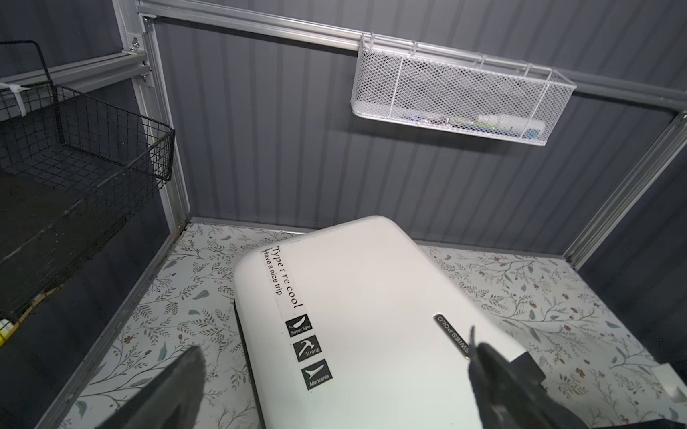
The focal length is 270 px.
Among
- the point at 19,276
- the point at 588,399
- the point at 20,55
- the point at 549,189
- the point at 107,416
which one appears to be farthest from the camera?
the point at 549,189

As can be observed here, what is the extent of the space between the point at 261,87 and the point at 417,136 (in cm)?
37.8

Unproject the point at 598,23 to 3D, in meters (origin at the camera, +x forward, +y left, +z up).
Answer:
(0.532, -0.505, 0.354)

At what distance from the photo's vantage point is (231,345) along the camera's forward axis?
1.639 ft

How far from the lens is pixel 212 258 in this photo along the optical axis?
2.103 ft

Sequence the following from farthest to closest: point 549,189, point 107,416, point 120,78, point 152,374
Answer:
point 549,189 → point 120,78 → point 152,374 → point 107,416

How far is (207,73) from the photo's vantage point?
56.1cm

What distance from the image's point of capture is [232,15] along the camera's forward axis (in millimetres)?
494

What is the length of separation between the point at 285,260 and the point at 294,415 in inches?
7.11

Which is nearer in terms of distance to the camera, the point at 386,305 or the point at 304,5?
the point at 386,305

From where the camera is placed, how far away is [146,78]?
543mm

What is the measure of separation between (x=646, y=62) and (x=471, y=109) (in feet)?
1.396

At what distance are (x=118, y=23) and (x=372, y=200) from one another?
0.644 metres

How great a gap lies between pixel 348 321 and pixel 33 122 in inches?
19.28

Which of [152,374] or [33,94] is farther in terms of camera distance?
[152,374]

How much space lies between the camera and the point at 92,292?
48.1 centimetres

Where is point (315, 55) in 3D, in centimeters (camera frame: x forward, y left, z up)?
(54.9, 5.8, 30.9)

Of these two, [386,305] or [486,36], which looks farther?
[486,36]

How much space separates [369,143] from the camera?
2.178 ft

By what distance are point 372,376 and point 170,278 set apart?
506mm

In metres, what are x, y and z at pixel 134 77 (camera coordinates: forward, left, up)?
(0.530, 0.424, 0.260)

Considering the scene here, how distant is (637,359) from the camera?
59.3 cm

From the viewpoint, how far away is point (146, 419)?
66 mm
